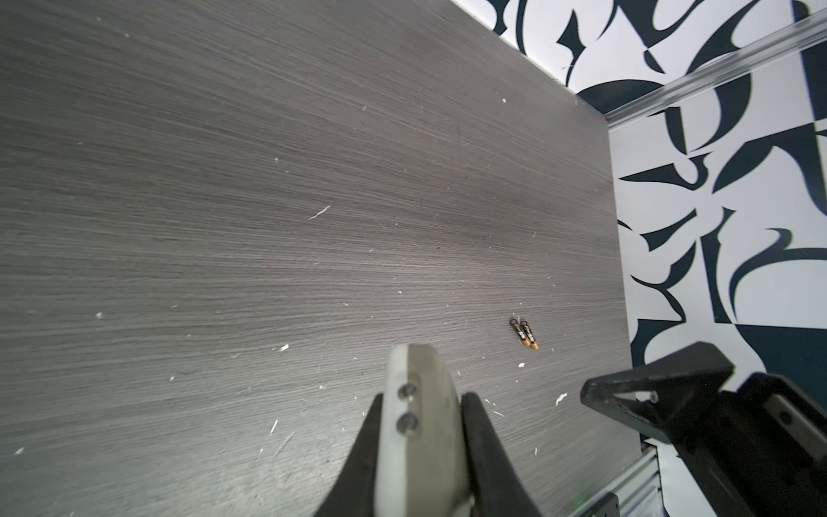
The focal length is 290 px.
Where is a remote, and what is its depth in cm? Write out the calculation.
Pixel: (421, 429)
Opposite edges: (379, 430), (462, 430)
Apparent size = 462 - 379 = 83 px
Actual size: about 2.0 cm
Depth = focal length * actual size / apparent size = 290 * 2.0 / 83 = 7.0 cm
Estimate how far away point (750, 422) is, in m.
0.163
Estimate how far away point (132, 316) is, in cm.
19.6
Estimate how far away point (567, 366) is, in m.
0.486
